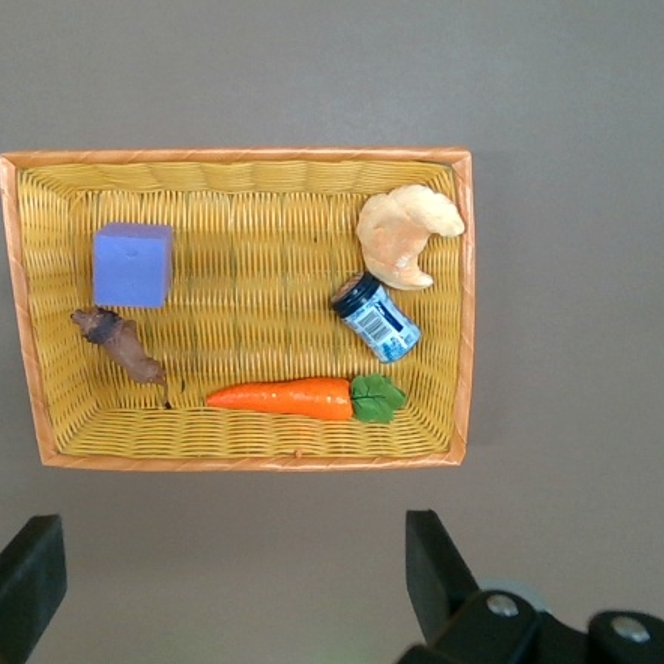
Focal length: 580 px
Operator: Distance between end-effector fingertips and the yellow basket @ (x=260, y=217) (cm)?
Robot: approx 40.5 centimeters
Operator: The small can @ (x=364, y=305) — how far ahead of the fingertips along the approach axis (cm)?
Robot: 35.9 centimeters more.
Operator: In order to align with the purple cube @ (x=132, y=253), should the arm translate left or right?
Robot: That's left.
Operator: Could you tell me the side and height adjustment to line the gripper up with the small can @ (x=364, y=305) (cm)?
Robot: Shift it 9.3 centimeters to the right and 2.1 centimeters up.
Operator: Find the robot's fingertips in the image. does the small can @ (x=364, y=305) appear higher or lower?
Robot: In the image, the small can @ (x=364, y=305) appears higher than the robot's fingertips.
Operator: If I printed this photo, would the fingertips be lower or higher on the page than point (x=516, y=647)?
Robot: The fingertips are higher in the photo.
